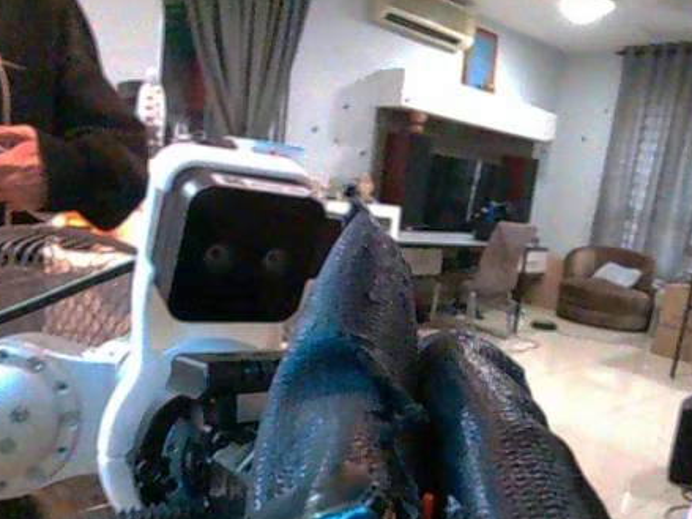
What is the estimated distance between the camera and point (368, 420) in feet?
0.20

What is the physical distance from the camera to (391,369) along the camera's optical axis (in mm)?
67

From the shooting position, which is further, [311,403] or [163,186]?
[163,186]

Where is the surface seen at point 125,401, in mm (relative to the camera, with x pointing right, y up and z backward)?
(-62, -40, -175)

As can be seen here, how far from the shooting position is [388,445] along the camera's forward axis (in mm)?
61

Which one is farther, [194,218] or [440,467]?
[194,218]

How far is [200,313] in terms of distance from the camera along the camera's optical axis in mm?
174

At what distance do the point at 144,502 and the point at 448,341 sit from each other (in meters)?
0.12

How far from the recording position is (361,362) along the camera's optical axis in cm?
6.5

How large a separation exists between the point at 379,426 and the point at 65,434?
0.20 m

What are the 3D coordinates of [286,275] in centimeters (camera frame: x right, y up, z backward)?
(-1.8, -0.5, -18.4)

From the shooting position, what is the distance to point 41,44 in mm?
891

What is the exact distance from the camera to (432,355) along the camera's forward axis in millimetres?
77

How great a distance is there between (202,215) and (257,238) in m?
0.02

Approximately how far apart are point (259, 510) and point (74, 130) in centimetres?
93.1

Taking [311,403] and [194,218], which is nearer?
[311,403]

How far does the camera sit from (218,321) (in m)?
0.18

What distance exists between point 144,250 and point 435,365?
126mm

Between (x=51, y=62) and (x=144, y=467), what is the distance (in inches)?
34.41

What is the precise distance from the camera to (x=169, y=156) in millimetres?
171

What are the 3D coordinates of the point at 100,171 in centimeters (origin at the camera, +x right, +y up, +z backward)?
(-32.4, 11.6, -83.5)
